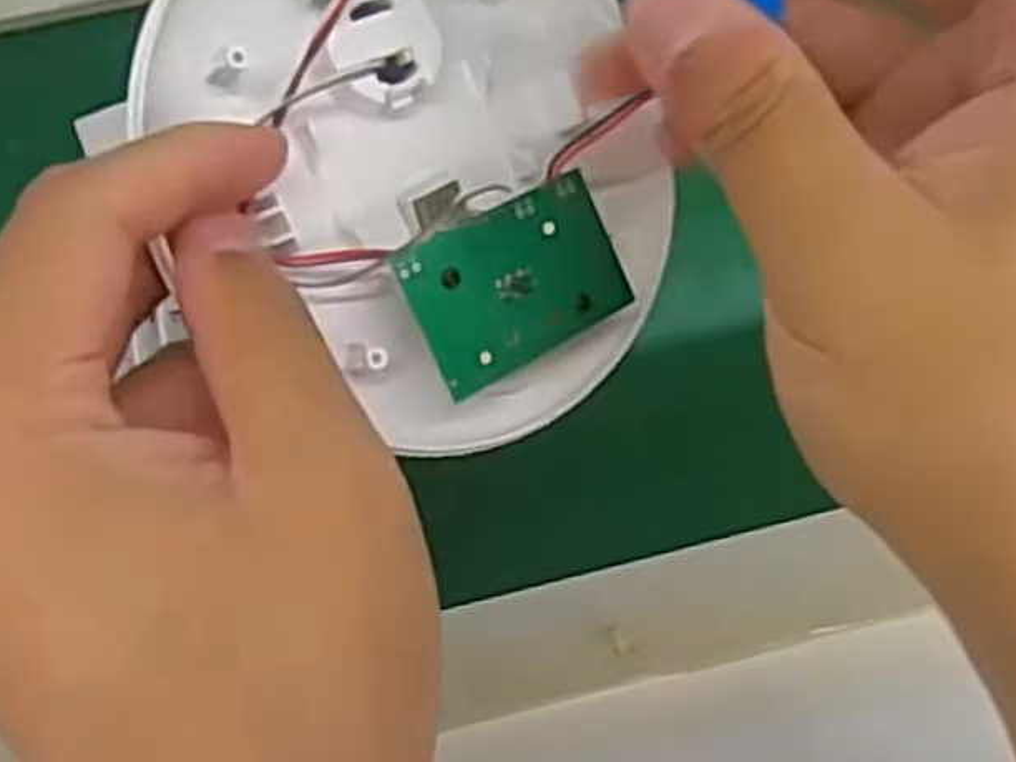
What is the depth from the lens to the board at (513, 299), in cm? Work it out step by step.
Edges: (418, 328), (610, 239)
Real size parallel to the image plane ≈ 3.9 cm
Size in pixels = √((610 − 418)² + (328 − 239)²) = 212 px
Focal length ≈ 1190 px
Distance from the camera = focal length × real size ÷ size in pixels = 1190 × 3.9 ÷ 212 = 21.9 cm
